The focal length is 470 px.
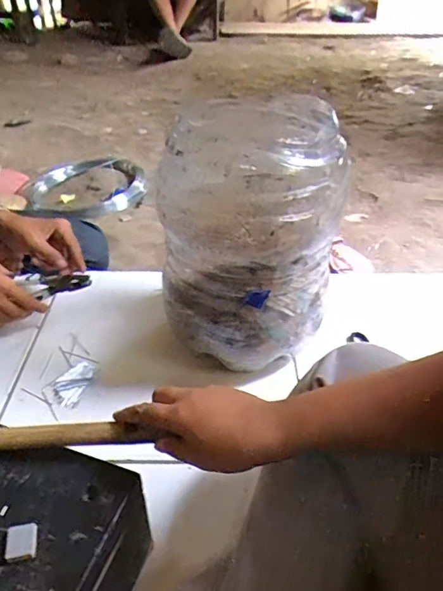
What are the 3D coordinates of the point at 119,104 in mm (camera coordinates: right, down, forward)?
(-441, -826, 2038)

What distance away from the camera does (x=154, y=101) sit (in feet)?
6.647

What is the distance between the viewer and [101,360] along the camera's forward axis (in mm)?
704

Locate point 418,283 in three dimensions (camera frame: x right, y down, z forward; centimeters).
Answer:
(39.4, -2.5, 94.3)

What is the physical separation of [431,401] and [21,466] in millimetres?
351

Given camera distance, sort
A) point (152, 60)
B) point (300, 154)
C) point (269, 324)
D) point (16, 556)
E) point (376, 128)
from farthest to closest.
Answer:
1. point (152, 60)
2. point (376, 128)
3. point (269, 324)
4. point (300, 154)
5. point (16, 556)

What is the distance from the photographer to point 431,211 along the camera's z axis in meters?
1.262

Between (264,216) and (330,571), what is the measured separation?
338 millimetres

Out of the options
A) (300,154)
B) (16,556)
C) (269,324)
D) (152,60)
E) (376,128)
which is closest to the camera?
(16,556)

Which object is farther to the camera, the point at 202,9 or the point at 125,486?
the point at 202,9

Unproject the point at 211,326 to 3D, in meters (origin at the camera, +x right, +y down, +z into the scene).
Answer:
(-0.014, 0.040, 0.615)

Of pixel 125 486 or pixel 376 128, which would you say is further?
pixel 376 128

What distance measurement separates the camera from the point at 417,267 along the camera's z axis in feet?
3.594

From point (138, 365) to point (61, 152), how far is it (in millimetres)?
1341

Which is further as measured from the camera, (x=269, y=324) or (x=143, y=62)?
(x=143, y=62)

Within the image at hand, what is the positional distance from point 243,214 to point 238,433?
0.236 m

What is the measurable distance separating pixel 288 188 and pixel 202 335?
0.230 metres

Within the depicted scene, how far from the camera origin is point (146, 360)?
700 mm

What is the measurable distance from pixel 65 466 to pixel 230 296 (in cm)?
26.8

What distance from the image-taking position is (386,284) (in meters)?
0.928

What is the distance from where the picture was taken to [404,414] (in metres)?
0.376

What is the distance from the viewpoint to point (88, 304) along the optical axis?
79.6 centimetres

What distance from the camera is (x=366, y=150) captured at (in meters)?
1.695
